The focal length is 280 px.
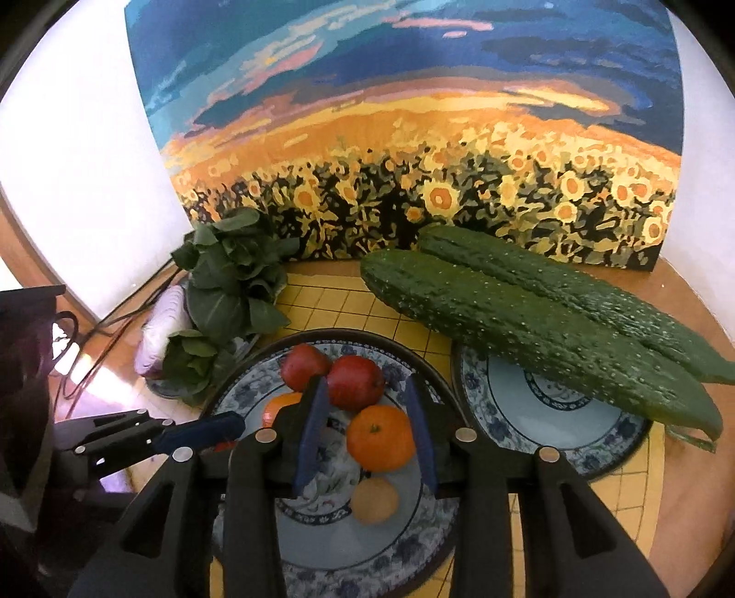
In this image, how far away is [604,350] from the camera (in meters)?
0.098

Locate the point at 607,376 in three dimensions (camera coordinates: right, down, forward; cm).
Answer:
(11.2, 3.2, 9.4)

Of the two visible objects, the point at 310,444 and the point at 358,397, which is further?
the point at 358,397

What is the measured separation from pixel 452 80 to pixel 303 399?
0.196m

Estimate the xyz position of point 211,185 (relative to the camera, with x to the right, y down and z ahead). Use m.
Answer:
(-0.156, -0.122, 0.232)

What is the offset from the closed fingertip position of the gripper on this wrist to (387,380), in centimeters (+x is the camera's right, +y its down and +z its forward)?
(1.0, 0.6, 3.4)

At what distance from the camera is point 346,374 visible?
145 mm

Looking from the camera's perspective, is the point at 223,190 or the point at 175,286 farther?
the point at 223,190

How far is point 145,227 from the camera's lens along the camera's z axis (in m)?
0.315

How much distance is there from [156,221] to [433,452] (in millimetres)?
448

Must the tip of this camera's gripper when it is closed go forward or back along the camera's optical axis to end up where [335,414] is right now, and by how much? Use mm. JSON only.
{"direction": "forward", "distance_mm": 32}

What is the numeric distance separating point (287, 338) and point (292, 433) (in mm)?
114

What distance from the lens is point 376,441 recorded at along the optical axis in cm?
12.0

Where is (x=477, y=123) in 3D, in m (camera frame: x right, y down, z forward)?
(0.072, -0.121, 0.147)

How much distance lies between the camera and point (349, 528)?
0.116 meters

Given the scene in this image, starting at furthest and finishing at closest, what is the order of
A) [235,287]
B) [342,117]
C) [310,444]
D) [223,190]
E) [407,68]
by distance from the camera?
[223,190], [235,287], [342,117], [407,68], [310,444]

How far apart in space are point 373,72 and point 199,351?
221 millimetres

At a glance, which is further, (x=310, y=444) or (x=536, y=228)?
(x=536, y=228)

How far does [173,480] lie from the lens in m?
0.052

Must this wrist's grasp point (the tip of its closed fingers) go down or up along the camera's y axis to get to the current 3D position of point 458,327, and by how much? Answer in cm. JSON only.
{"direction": "up", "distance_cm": 2.7}

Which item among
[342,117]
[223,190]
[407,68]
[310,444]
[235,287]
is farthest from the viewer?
[223,190]

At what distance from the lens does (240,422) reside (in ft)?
0.497

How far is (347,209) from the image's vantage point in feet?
0.727

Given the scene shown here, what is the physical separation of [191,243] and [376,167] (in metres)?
0.158

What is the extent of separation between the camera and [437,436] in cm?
7.8

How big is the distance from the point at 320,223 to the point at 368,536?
23.3cm

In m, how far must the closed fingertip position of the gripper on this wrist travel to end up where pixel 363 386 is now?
0.013
